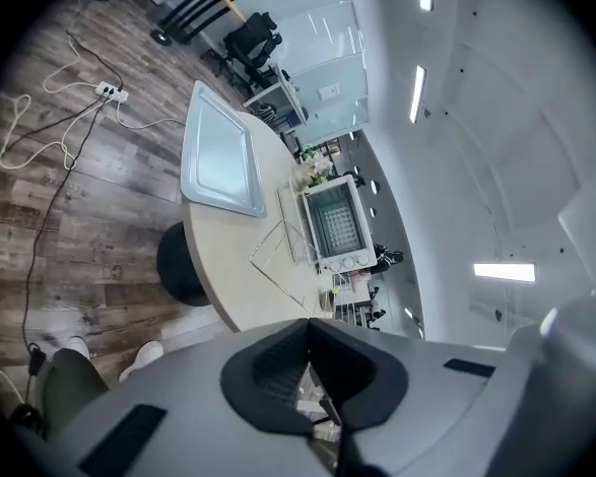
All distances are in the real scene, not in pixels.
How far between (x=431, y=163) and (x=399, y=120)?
1582mm

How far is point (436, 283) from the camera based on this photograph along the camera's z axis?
269.7 centimetres

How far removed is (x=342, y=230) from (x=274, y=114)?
2.860 metres

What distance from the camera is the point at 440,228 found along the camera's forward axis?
2.769 meters

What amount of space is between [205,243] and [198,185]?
3.84 inches

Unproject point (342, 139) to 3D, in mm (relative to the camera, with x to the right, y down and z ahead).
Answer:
(1436, -3297, 4499)

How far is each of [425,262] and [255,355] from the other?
4134mm

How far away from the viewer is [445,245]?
2.672 metres

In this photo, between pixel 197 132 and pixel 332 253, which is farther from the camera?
pixel 332 253

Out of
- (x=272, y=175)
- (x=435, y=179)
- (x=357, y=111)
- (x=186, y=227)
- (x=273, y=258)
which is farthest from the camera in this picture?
(x=357, y=111)

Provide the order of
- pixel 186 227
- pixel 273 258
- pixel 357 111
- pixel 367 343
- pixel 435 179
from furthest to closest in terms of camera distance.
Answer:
pixel 357 111
pixel 435 179
pixel 273 258
pixel 186 227
pixel 367 343

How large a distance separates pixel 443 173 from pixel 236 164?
4.574 meters

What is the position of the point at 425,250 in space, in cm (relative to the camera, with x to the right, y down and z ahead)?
(297.1, 24.5, 291.7)

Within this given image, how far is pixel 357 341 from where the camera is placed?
0.218ft

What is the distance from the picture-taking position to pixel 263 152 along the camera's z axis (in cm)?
50.8

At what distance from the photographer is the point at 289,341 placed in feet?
0.262

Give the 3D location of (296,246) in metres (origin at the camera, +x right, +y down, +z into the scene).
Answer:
(-0.004, 0.026, 0.521)

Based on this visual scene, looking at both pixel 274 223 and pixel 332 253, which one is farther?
pixel 332 253

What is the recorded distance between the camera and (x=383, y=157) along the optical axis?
358.7 cm

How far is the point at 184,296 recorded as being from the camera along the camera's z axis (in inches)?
29.29

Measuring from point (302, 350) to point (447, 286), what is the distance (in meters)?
4.333

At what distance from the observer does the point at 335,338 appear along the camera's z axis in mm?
74

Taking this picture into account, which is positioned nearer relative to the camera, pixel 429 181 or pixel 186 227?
pixel 186 227
